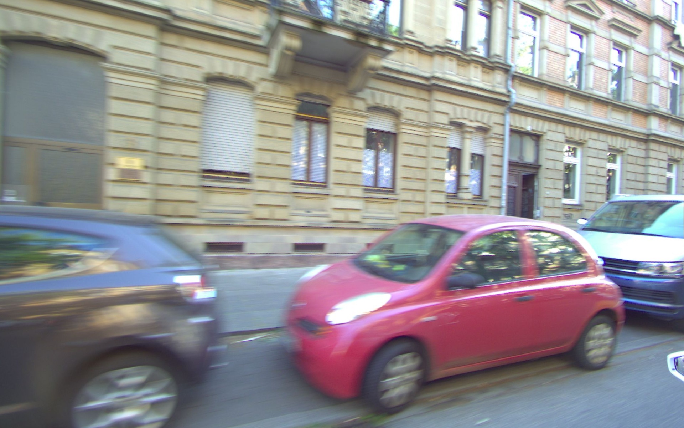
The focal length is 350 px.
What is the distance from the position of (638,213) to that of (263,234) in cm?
733

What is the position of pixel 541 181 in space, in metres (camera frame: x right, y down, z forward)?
(6.50, -1.11, 11.58)

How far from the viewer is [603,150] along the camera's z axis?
12995 millimetres

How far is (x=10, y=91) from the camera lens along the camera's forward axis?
6.28 meters

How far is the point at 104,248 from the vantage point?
7.36 feet

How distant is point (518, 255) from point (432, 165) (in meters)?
6.45

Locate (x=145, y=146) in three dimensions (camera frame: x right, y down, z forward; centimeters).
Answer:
(-379, -127, 667)

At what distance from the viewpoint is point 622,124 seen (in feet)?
43.3

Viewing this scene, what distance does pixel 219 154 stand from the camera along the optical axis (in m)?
7.60

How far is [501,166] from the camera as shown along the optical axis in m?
10.4

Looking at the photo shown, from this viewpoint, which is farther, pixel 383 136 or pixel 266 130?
pixel 383 136

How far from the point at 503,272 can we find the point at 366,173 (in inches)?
237

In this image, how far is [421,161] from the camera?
9509 mm

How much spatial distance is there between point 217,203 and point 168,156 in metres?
1.29

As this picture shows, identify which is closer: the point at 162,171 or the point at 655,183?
the point at 162,171

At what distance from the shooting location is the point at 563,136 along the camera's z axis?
12.0 metres

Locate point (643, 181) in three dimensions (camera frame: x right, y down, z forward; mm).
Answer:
(11802, -1316, 13834)

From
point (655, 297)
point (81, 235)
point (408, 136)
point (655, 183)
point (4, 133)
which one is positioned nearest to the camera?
point (81, 235)

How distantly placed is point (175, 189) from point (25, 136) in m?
2.57

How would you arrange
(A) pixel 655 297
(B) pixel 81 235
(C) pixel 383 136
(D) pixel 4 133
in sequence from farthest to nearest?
1. (C) pixel 383 136
2. (D) pixel 4 133
3. (A) pixel 655 297
4. (B) pixel 81 235

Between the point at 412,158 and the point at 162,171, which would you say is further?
the point at 412,158

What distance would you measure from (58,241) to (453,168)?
11.4 metres

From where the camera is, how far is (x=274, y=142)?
7857 mm
